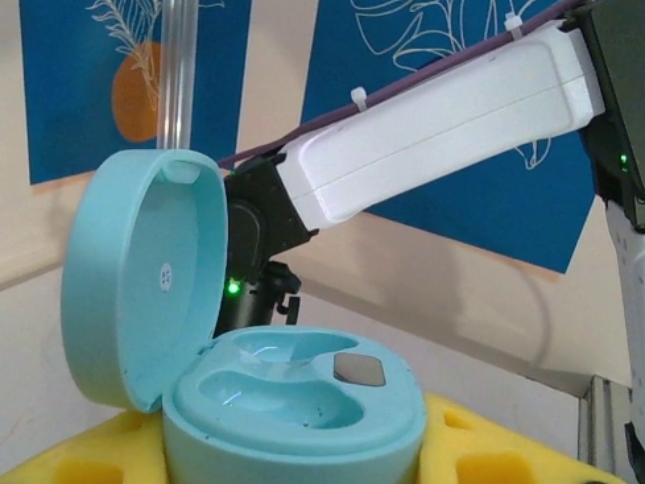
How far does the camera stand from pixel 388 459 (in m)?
0.064

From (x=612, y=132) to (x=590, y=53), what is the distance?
1.93 inches

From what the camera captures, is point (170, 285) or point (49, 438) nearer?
point (170, 285)

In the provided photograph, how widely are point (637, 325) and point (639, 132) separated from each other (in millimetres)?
138

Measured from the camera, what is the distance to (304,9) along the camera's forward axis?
74.9 cm

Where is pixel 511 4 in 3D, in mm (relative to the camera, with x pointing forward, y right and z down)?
(640, 229, -289)

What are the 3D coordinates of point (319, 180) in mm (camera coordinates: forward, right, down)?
(316, -2, -38)

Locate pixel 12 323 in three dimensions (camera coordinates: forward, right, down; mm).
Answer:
(601, -375, 99)

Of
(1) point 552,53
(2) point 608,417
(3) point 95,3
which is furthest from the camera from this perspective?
(3) point 95,3

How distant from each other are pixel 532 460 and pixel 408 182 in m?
0.252

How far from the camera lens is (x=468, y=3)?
0.659 metres

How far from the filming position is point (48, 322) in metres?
0.617

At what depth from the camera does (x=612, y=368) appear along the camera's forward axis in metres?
0.710

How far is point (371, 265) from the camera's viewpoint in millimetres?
819

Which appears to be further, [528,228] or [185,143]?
[185,143]

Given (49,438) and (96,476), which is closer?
(96,476)

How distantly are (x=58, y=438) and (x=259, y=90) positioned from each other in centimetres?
57.1

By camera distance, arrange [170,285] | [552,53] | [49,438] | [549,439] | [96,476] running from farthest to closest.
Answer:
[549,439] > [49,438] > [552,53] > [170,285] > [96,476]

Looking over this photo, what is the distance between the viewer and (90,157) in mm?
760

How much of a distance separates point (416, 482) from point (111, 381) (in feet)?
0.136

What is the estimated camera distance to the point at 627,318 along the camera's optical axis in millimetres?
358

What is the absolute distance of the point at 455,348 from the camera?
79.5 cm

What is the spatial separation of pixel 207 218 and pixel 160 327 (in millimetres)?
23
